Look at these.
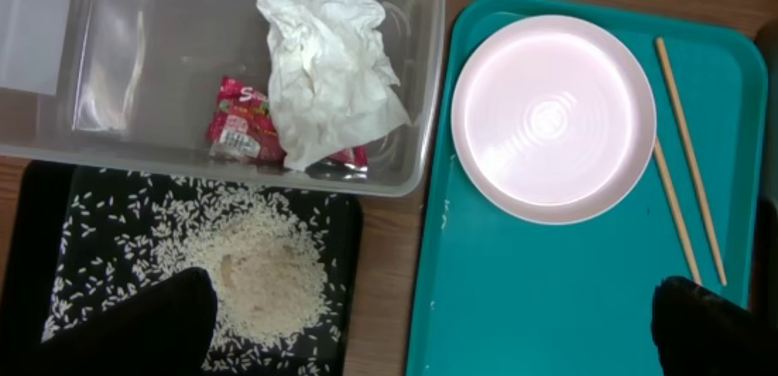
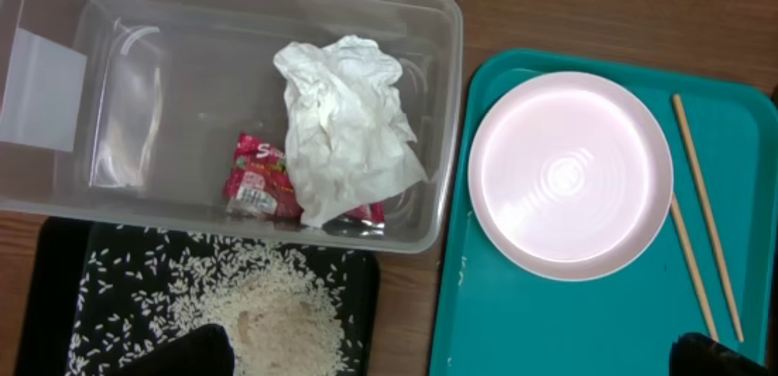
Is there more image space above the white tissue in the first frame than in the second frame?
No
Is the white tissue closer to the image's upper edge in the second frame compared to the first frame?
No
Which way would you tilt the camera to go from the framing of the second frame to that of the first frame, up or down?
Down
